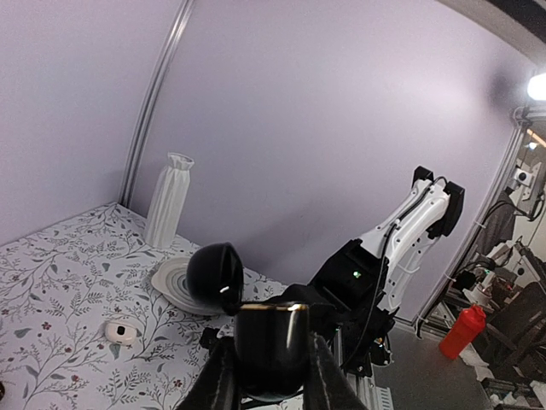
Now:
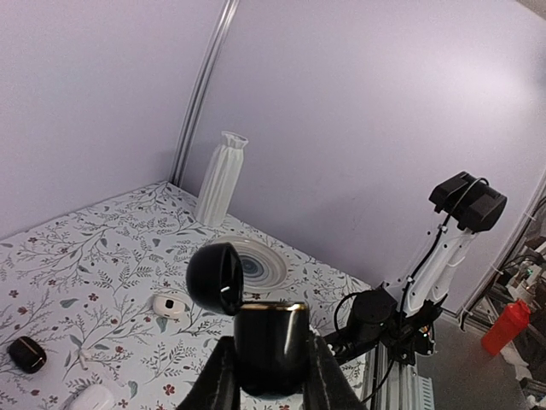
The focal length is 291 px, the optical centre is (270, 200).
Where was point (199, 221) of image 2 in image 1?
[148, 243]
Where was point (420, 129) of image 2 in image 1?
[366, 145]
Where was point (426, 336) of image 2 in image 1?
[381, 346]
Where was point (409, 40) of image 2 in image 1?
[356, 57]
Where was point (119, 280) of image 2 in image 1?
[71, 307]
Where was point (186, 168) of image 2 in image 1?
[135, 189]
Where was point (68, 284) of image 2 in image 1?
[21, 313]
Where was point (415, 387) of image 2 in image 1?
[373, 398]
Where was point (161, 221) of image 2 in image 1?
[111, 245]
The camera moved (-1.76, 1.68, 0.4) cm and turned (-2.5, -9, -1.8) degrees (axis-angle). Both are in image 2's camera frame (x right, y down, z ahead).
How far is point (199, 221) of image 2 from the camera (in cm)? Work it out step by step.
Same point in image 1: (148, 243)
Lens distortion: too large to triangulate
Depth by eye: about 74.7 cm
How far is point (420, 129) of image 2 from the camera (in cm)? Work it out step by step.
Same point in image 1: (366, 145)
Lens distortion: too large to triangulate
Depth by eye: about 65.7 cm
